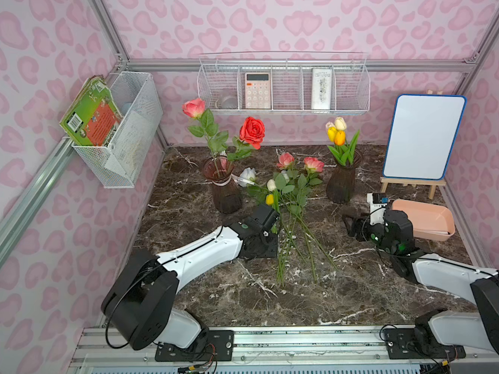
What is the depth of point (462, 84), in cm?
102.4
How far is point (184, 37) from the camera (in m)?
0.919
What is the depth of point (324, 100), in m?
0.945
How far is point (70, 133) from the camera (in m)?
0.663
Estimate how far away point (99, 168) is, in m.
0.758
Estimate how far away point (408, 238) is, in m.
0.692
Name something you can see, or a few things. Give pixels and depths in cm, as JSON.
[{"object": "red rose", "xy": [252, 130], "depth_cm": 73.8}, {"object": "pink calculator", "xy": [258, 86], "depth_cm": 95.4}, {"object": "small glass bowl", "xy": [226, 102], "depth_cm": 94.0}, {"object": "white tag on vase", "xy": [245, 177], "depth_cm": 104.9}, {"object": "small whiteboard on easel", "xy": [419, 151], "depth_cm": 96.1}, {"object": "white mesh side basket", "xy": [119, 165], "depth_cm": 74.0}]
